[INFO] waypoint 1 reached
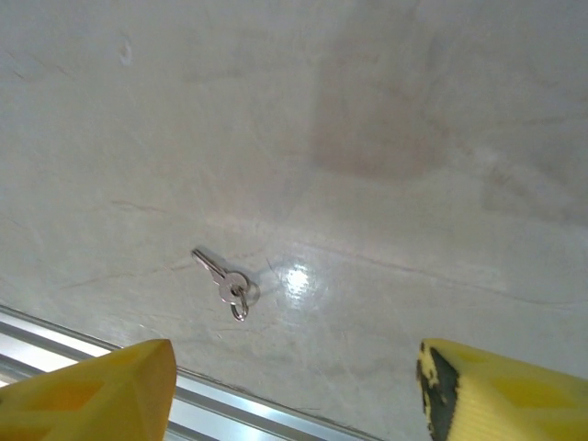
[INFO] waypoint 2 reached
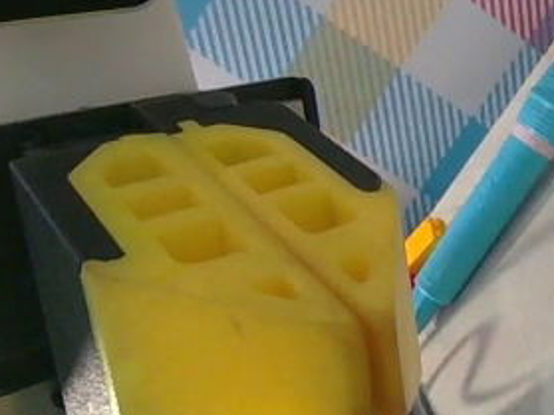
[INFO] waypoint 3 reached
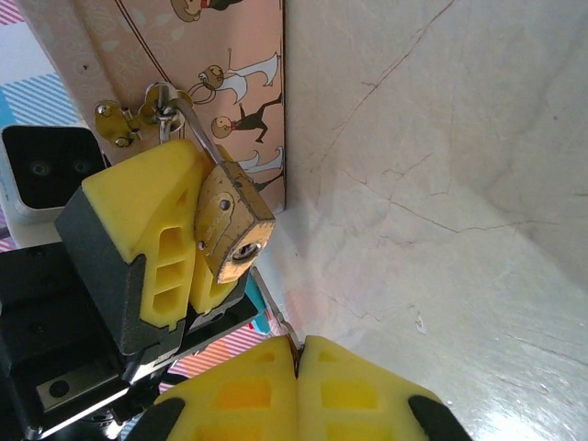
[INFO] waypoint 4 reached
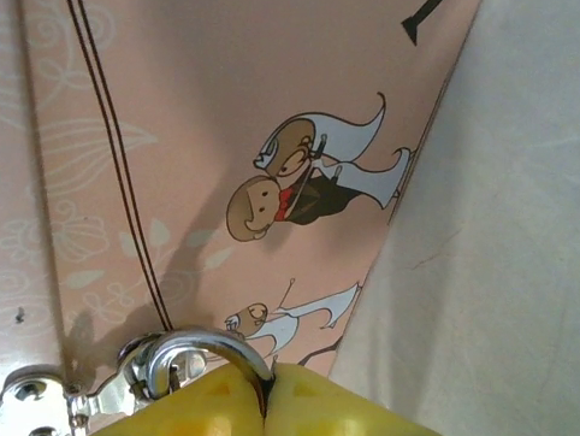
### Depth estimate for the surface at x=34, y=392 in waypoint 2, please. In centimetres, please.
~16.2 cm

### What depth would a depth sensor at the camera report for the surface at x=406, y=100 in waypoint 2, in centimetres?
~71.2 cm

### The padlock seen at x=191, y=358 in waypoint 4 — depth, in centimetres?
~9.7 cm

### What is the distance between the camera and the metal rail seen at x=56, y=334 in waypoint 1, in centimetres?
~23.1 cm

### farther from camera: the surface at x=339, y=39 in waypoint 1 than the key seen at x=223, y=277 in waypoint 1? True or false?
False

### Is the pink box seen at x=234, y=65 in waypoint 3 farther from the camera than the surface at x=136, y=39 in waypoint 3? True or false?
True

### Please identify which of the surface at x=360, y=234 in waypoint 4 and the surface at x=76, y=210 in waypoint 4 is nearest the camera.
The surface at x=76, y=210 in waypoint 4

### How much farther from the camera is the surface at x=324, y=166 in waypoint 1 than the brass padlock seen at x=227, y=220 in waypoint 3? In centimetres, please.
4.2 cm

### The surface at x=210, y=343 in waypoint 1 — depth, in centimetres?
~19.1 cm

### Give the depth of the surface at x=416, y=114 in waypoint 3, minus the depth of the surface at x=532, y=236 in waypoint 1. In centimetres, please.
-2.7 cm

